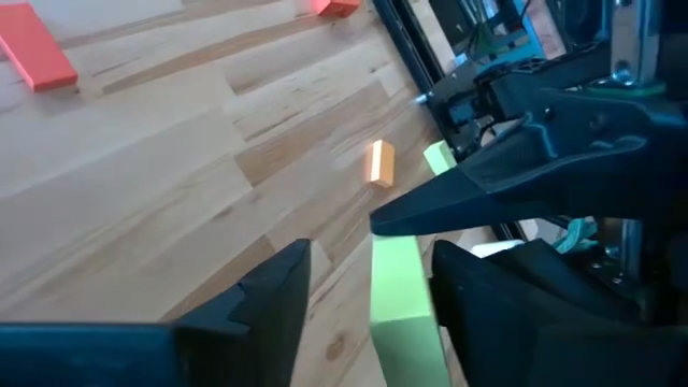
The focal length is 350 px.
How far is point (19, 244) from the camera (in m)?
0.241
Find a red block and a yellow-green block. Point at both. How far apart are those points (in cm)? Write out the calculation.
Red block: at (27, 42), depth ≈ 25.5 cm
Yellow-green block: at (404, 329), depth ≈ 7.6 cm
Gap in the image plane ≈ 28.6 cm
Depth gap = 25.5 - 7.6 = 17.9 cm
Distance = √(gap in the image plane² + depth gap²) = √(28.6² + 17.9²) = 33.7 cm
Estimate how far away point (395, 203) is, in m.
0.122
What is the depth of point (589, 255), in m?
0.134
